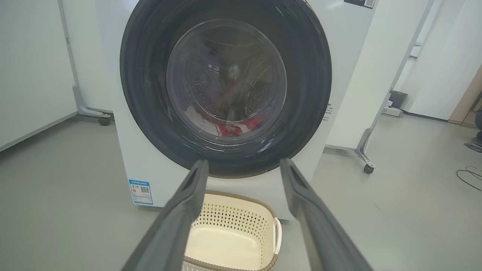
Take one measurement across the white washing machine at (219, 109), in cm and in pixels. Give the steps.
True size: about 56.5 cm
Edge pixels: (113, 109), (337, 109)
Apparent size = 337 - 113 = 224 px
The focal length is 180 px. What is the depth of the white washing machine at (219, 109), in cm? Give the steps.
Depth = focal length * true size / apparent size = 180 * 56.5 / 224 = 45.4 cm
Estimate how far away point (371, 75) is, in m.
0.956
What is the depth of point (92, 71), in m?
0.982
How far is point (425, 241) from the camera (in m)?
0.694
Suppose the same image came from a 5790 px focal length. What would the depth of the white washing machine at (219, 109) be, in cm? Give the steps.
Depth = focal length * true size / apparent size = 5790 * 56.5 / 224 = 1460.4 cm
